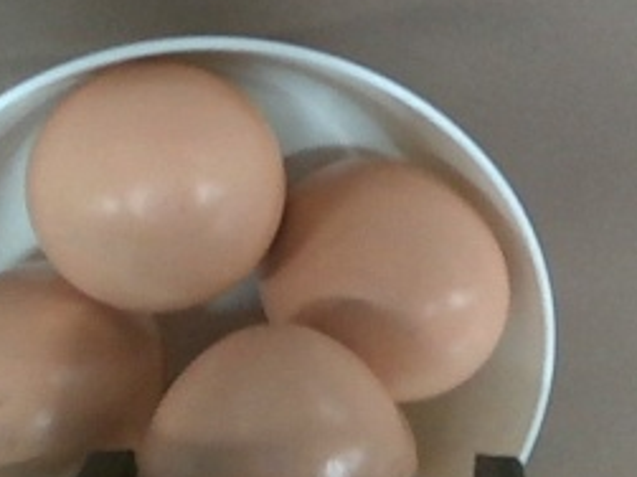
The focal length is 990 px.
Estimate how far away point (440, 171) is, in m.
0.18
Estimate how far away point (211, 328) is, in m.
0.18
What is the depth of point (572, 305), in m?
0.23
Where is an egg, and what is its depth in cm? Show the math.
Pixel: (153, 171)
Opposite edges: (26, 186), (282, 186)
Size in pixels = 282 - 26 = 256 px
Real size ~ 4.0 cm
Depth = focal length * real size / size in pixels = 990 * 4.0 / 256 = 15.5 cm
